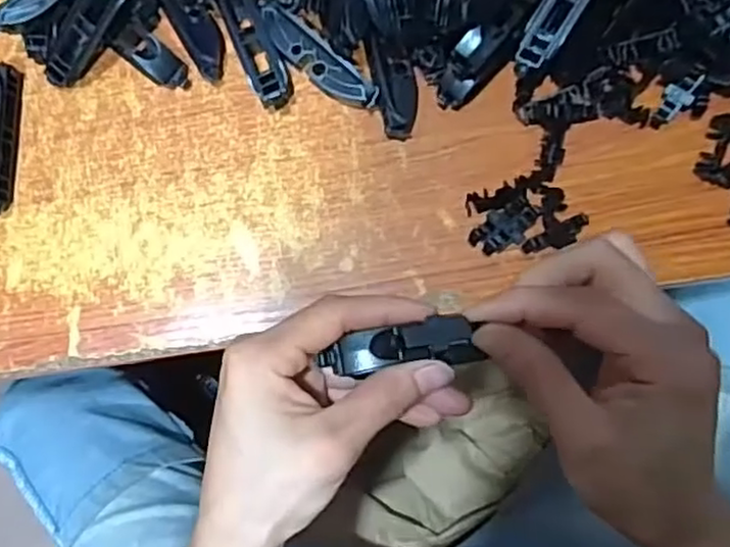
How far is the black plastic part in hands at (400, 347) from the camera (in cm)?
26.4
